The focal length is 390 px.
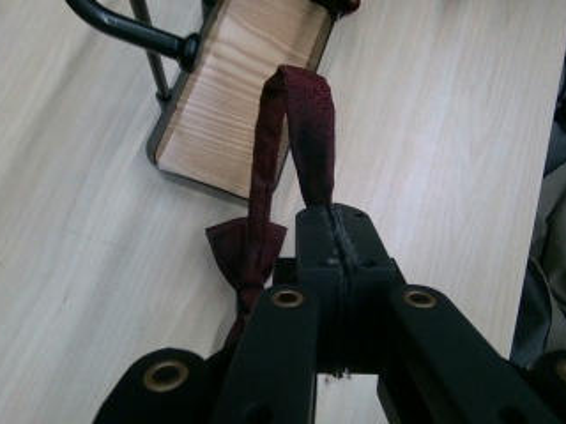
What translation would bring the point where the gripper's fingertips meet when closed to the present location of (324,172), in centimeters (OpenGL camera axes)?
(0.1, 2.1, -1.7)

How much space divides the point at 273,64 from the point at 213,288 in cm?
19.2

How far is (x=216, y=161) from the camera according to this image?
0.30m

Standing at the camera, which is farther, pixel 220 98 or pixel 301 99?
pixel 220 98

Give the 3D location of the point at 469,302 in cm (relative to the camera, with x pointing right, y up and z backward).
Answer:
(15.6, -7.6, -31.5)

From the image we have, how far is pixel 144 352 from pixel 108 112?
0.19 m

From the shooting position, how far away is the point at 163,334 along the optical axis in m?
0.28

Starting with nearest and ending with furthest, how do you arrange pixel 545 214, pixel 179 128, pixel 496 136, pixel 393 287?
pixel 393 287, pixel 179 128, pixel 496 136, pixel 545 214

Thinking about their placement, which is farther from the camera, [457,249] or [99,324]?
[457,249]

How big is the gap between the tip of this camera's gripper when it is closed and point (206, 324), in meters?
0.20

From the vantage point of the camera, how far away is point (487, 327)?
0.31 metres

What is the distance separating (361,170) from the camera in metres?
0.33

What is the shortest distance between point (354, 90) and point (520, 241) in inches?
7.81

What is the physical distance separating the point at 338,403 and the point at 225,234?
0.15 meters

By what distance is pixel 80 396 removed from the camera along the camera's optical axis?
27.1cm

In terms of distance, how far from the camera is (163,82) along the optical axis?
10.45 inches

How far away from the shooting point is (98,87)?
0.31 meters

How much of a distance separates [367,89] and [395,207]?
110 mm

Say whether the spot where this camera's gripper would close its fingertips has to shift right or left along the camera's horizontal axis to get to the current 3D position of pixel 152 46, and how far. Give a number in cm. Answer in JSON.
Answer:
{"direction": "left", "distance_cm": 5.6}

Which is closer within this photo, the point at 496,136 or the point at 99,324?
the point at 99,324

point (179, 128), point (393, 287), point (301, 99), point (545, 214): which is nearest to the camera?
point (393, 287)

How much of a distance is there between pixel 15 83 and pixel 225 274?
0.23 meters

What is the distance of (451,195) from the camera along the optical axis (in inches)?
13.06

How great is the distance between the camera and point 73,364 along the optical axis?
27.4cm

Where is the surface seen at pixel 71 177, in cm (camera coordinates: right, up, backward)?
(-16.2, 2.6, -29.8)

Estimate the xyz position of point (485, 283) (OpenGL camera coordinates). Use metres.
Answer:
(0.172, -0.061, -0.319)

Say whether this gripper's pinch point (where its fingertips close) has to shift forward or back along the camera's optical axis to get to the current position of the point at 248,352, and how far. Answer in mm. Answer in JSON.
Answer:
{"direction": "back", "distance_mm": 54}
